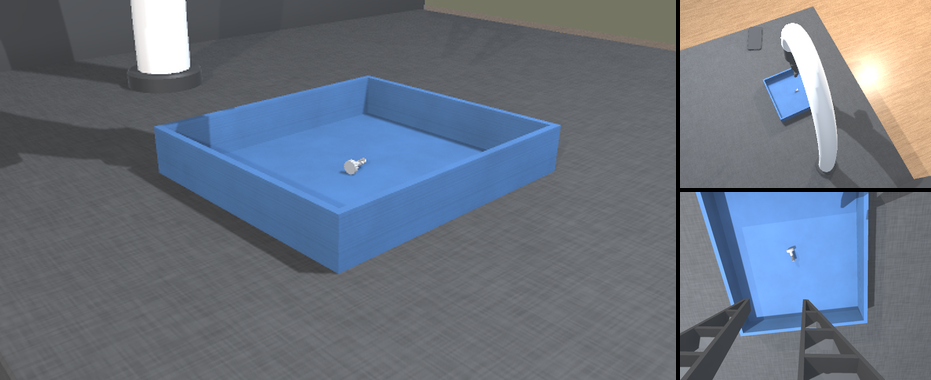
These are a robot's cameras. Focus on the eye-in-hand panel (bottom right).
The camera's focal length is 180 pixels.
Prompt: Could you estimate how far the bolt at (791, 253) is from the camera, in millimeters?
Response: Depth: 296 millimeters.

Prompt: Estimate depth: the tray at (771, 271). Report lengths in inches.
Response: It's roughly 12.4 inches from the lens.

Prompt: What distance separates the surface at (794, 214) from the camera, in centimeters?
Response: About 28.1 centimeters from the camera.

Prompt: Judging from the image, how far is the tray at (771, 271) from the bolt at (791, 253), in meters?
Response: About 0.050 meters apart.

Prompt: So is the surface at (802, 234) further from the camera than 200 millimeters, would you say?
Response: Yes

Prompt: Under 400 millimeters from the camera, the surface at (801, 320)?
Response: Yes

